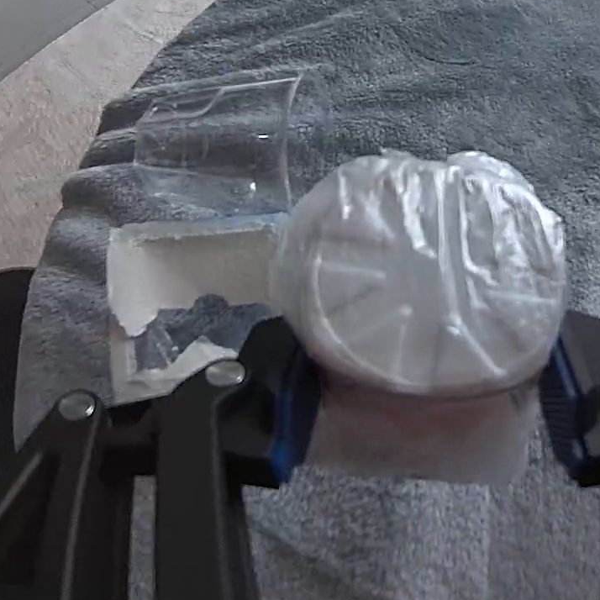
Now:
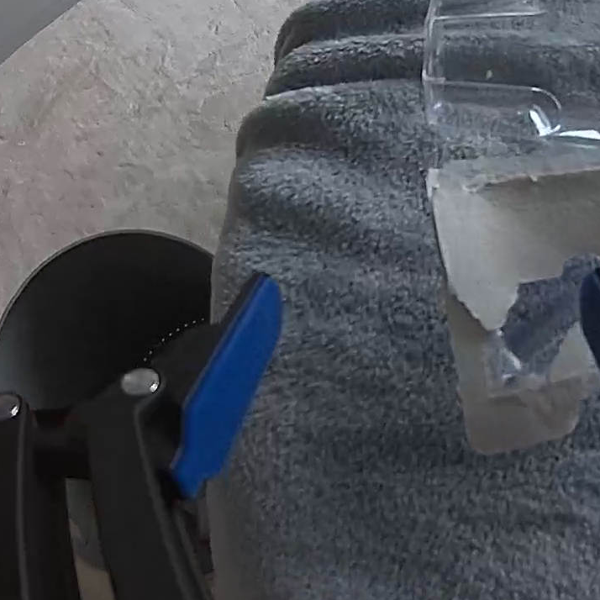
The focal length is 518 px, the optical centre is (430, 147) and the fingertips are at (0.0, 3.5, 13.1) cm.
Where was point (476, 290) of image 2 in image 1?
[127, 309]
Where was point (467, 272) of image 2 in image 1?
[123, 298]
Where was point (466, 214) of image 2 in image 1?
[129, 260]
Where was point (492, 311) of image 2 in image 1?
[135, 323]
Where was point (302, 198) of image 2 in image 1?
[74, 245]
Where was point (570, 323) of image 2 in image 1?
[191, 340]
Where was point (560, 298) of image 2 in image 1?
[189, 321]
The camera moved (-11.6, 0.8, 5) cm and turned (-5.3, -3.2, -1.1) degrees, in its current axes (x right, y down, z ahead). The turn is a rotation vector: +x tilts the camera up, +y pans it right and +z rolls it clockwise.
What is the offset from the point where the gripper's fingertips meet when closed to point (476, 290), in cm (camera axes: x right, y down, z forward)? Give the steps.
In image 1: (127, 309)
Lens distortion: too large to triangulate
Depth ≈ 12.3 cm
Right of the camera = (x - centre x) * depth / focal length = (476 - 430) * 12.3 / 518 = 1.1 cm
Down from the camera = (y - centre y) * depth / focal length = (290 - 147) * 12.3 / 518 = 3.4 cm
From the fingertips = (right, down, depth) - fingertips = (1.1, 3.4, 12.3) - (0.0, 3.5, 13.1) = (1.1, -0.1, -0.8) cm
Would closing now pinch that exact spot? yes
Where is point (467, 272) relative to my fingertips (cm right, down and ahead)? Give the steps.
In image 1: (123, 298)
Lens distortion: too large to triangulate
Depth ≈ 12.4 cm
Right of the camera = (x - centre x) * depth / focal length = (467 - 430) * 12.4 / 518 = 0.9 cm
Down from the camera = (y - centre y) * depth / focal length = (272 - 147) * 12.4 / 518 = 3.0 cm
From the fingertips = (right, down, depth) - fingertips = (0.9, 3.0, 12.4) - (0.0, 3.5, 13.1) = (0.9, -0.5, -0.7) cm
Would closing now pinch that exact spot? yes
